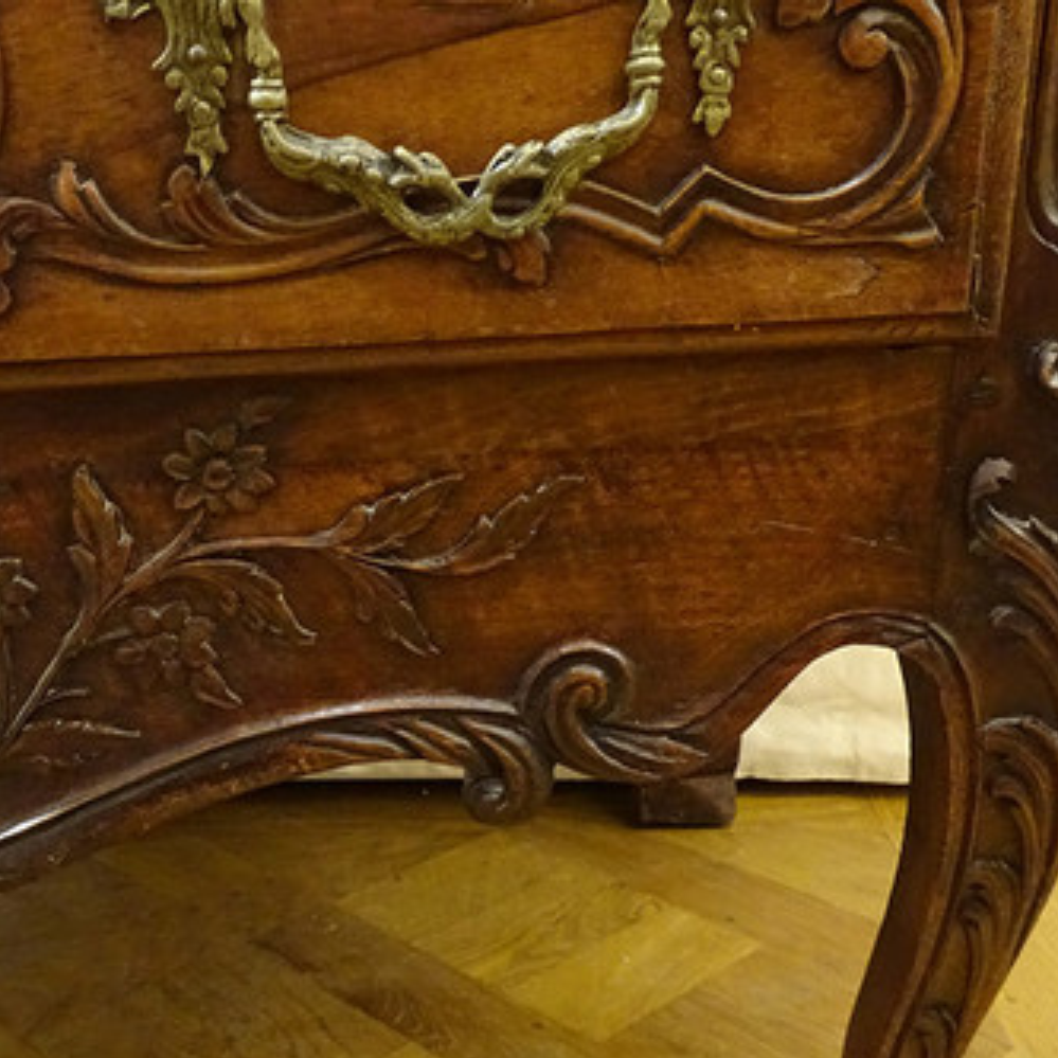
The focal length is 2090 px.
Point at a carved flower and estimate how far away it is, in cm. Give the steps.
Location: (176, 649)
Edge pixels: (128, 614), (239, 700)
Apparent size = √((239 − 128)² + (700 − 614)²) = 140 px
True size ≈ 5.5 cm
Distance from the camera = focal length × true size / apparent size = 2090 × 5.5 / 140 = 82.1 cm
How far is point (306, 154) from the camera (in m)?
0.724
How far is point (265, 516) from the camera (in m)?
0.807
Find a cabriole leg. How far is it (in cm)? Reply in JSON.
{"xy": [980, 824], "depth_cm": 87.1}
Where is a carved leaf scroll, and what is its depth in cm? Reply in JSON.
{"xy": [128, 586], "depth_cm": 81.0}
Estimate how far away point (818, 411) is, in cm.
79.3
